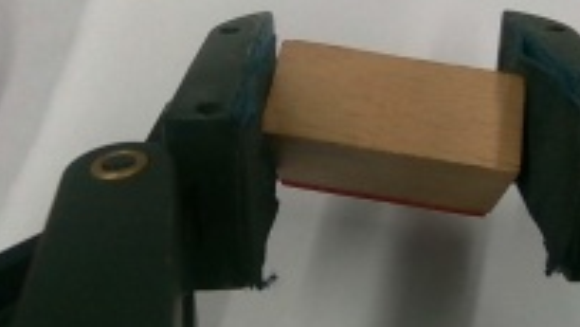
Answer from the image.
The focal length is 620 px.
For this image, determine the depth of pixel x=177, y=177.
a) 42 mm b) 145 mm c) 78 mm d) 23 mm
c
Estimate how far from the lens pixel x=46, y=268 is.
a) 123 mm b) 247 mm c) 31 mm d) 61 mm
d
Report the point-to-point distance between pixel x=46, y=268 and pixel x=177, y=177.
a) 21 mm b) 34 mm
a
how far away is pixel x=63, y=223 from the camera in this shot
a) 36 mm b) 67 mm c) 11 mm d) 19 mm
b
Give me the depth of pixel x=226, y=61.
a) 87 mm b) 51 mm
a
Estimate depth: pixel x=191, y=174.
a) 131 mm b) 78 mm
b
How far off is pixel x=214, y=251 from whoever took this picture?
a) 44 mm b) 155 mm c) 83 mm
c
